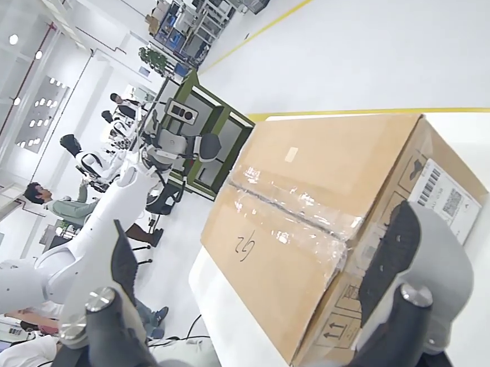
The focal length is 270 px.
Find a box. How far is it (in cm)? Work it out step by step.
Location: (309, 195)
Edges: (244, 303), (423, 117)
Apparent span = √((423 - 244)² + (303 - 117)²) = 258 px
Physical span ≈ 26.3 cm
Distance from the camera = focal length · physical span / apparent span = 270 · 26.3 / 258 = 27.5 cm
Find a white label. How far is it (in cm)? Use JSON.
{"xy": [435, 191], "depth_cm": 24.3}
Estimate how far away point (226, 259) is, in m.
0.387
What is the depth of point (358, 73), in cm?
158.4
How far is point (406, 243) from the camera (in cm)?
8.3
